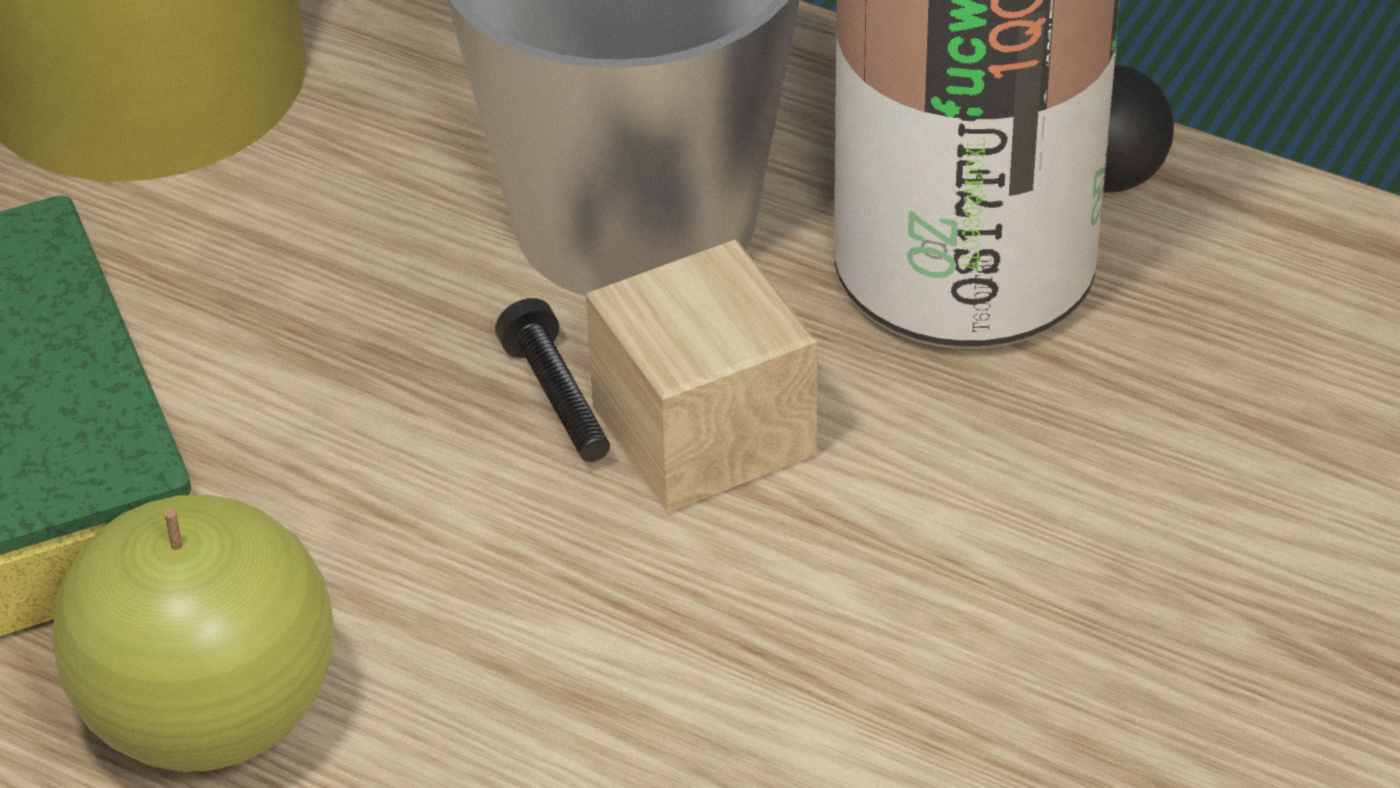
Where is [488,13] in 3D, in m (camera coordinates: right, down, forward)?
(-0.053, -0.095, 0.811)

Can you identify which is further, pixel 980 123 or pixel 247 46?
pixel 247 46

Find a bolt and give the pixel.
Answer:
[535,343]

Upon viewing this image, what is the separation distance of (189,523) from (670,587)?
0.12 meters

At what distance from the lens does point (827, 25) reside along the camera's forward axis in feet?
2.95

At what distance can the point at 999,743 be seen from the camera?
719mm

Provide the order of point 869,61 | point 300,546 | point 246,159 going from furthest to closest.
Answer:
point 246,159 → point 869,61 → point 300,546

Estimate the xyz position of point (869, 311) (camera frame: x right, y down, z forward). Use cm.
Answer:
(4.2, -2.0, 80.8)

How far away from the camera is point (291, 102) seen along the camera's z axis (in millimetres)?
878

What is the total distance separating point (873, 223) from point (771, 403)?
5.6 cm

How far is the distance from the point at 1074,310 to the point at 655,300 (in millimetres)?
113

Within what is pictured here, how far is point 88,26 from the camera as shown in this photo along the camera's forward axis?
821 mm

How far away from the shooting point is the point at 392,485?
2.553ft

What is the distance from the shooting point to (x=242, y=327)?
81.8 cm

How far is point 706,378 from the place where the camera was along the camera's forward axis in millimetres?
745

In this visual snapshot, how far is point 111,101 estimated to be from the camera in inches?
33.02

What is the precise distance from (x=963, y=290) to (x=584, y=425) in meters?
0.10
